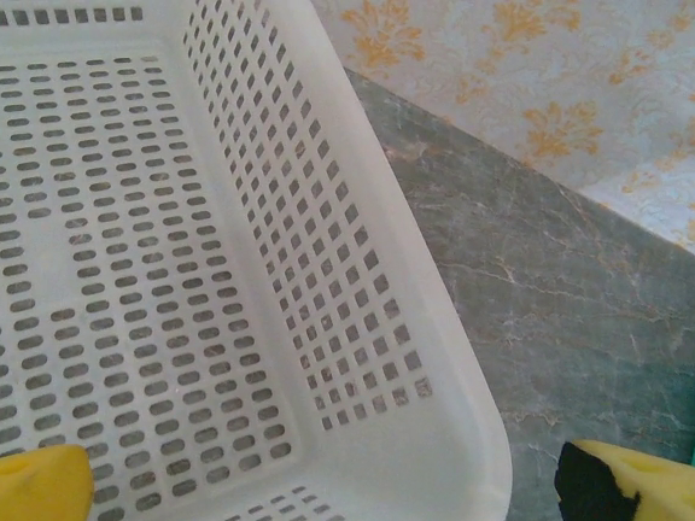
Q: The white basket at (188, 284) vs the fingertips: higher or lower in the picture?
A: In the picture, the white basket at (188, 284) appears higher than the fingertips.
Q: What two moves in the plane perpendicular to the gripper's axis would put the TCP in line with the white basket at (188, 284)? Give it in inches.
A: Move 2.8 in to the left and 1.3 in down.
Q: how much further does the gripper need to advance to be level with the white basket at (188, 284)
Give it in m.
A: Roughly 0.157 m.
